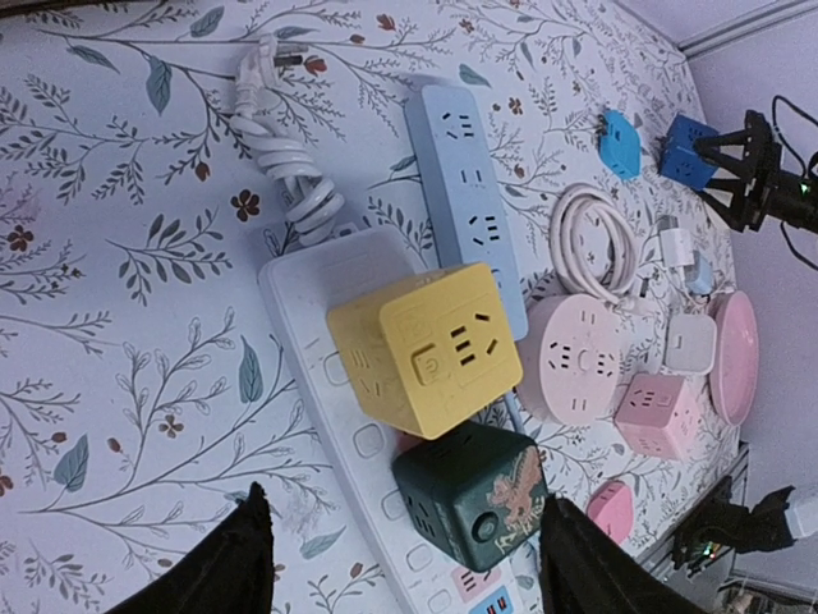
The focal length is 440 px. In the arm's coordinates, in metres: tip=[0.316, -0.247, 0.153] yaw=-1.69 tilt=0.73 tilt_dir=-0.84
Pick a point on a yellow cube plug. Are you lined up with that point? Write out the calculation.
Yellow cube plug: at (427, 348)
Going straight down, the gripper lands at: (267, 419)
Error right in the picture ≈ 0.043 m
Error up in the picture ≈ 0.040 m
Picture right, in the arm's axes = (cos(yaw), sin(yaw)) = (cos(-1.69), sin(-1.69)) = (-0.119, -0.993)
Picture up, in the arm's axes = (-sin(yaw), cos(yaw)) = (0.993, -0.119)
Move = error right × picture right + error up × picture up = 0.043 × (-0.119, -0.993) + 0.040 × (0.993, -0.119) = (0.035, -0.047) m
Target = tip + move = (0.316, -0.247) + (0.035, -0.047) = (0.351, -0.294) m
Distance to move = √(0.035² + (-0.047)²) = 0.059 m
Lined up (within 0.02 m)? 0.059 ≥ 0.02, so no
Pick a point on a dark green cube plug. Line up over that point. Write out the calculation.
Dark green cube plug: at (473, 482)
Going straight down, the gripper lands at: (267, 419)
Error right in the picture ≈ 0.069 m
Error up in the picture ≈ -0.020 m
Picture right, in the arm's axes = (cos(yaw), sin(yaw)) = (cos(-1.69), sin(-1.69)) = (-0.119, -0.993)
Picture up, in the arm's axes = (-sin(yaw), cos(yaw)) = (0.993, -0.119)
Move = error right × picture right + error up × picture up = 0.069 × (-0.119, -0.993) + (-0.020) × (0.993, -0.119) = (-0.028, -0.066) m
Target = tip + move = (0.316, -0.247) + (-0.028, -0.066) = (0.288, -0.313) m
Distance to move = √((-0.028)² + (-0.066)²) = 0.072 m
Lined up before the move (within 0.02 m)? 0.072 ≥ 0.02, so no
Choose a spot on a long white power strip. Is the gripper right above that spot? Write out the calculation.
Long white power strip: at (304, 282)
Going straight down, the gripper lands at: (267, 419)
Error right in the picture ≈ 0.012 m
Error up in the picture ≈ 0.071 m
Picture right, in the arm's axes = (cos(yaw), sin(yaw)) = (cos(-1.69), sin(-1.69)) = (-0.119, -0.993)
Picture up, in the arm's axes = (-sin(yaw), cos(yaw)) = (0.993, -0.119)
Move = error right × picture right + error up × picture up = 0.012 × (-0.119, -0.993) + 0.071 × (0.993, -0.119) = (0.069, -0.020) m
Target = tip + move = (0.316, -0.247) + (0.069, -0.020) = (0.385, -0.267) m
Distance to move = √(0.069² + (-0.020)²) = 0.072 m
Lined up (within 0.02 m)? 0.072 ≥ 0.02, so no
